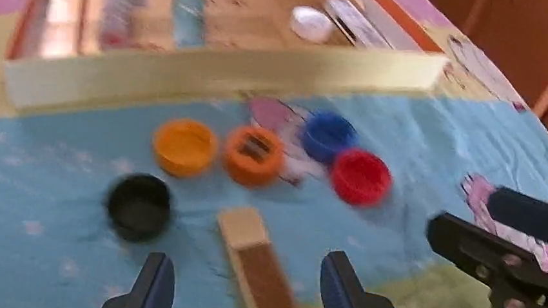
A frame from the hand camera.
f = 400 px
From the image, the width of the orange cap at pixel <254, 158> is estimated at 1.2 inches.
